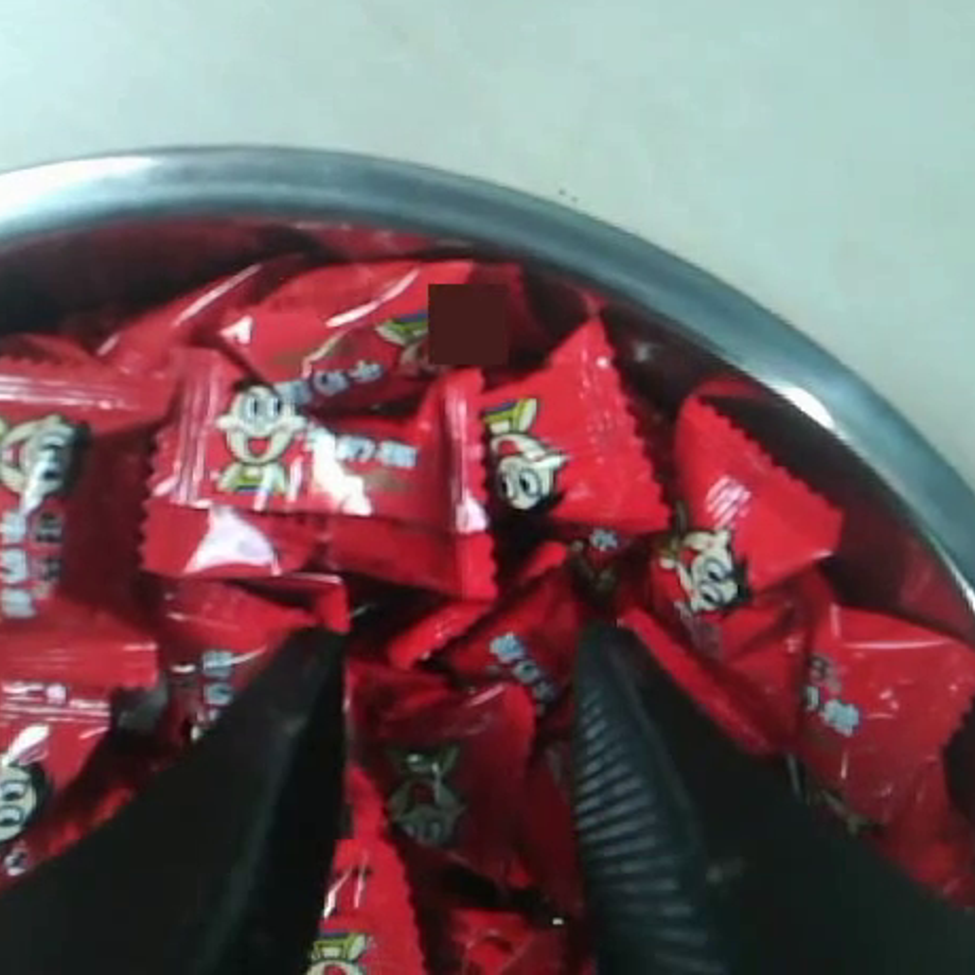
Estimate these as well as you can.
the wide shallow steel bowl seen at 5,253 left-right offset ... left by 5.6 centimetres
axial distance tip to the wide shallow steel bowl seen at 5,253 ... 2.9 centimetres
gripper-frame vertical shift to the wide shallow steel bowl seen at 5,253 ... up by 4.6 centimetres
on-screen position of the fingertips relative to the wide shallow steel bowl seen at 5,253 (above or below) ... below
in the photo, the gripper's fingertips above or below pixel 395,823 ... above
